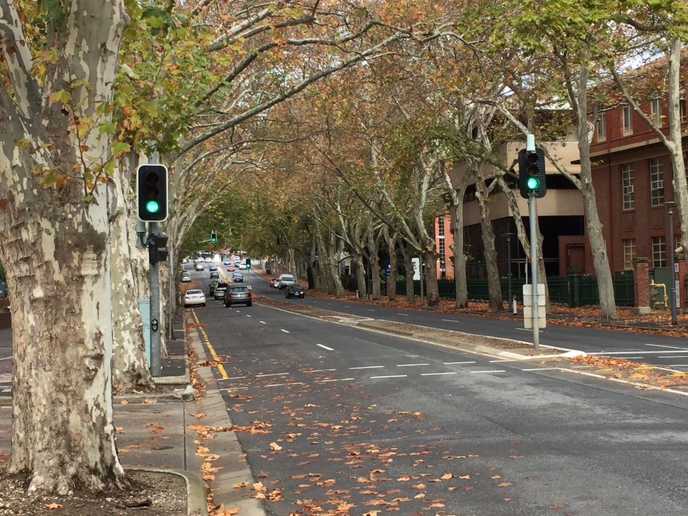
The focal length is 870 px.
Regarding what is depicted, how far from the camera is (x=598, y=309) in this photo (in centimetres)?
4200

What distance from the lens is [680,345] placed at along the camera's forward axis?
21594mm

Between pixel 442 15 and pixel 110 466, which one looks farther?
pixel 442 15

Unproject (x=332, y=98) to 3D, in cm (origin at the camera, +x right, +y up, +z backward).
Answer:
(-29, 423, -2314)

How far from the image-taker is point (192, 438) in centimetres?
1065

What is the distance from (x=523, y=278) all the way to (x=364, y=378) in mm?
42556

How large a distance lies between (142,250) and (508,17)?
32.6ft

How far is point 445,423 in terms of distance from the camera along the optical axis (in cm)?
1064

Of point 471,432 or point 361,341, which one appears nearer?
point 471,432

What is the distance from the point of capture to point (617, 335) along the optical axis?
25625 millimetres

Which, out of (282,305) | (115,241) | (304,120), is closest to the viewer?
(115,241)

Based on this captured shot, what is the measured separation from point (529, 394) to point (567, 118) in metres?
26.1

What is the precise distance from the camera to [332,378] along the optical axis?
1627cm

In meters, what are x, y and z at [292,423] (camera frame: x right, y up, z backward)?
(-0.68, -2.17, -11.43)

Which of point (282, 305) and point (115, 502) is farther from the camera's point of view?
point (282, 305)

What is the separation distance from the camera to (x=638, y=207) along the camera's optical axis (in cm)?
4628

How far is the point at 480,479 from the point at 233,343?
20103 millimetres

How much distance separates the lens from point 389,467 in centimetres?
834

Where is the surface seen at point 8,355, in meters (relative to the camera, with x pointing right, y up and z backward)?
(-9.45, -2.76, -24.58)

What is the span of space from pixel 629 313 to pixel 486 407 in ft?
93.0

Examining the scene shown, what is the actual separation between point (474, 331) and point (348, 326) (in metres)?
6.89

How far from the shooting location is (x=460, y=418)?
35.9ft

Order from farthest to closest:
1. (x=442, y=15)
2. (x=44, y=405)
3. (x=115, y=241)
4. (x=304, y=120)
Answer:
(x=304, y=120) → (x=442, y=15) → (x=115, y=241) → (x=44, y=405)
